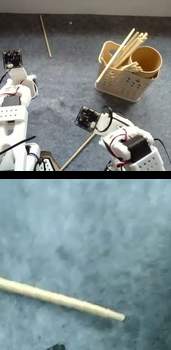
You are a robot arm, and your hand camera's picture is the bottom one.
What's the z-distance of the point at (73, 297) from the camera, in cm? 20.6 cm
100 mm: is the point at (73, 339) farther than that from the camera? Yes
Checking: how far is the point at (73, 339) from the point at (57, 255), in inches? 2.0 in
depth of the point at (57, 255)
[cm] 20.5 cm
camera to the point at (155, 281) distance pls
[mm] 219 mm
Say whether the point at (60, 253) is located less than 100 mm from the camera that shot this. No
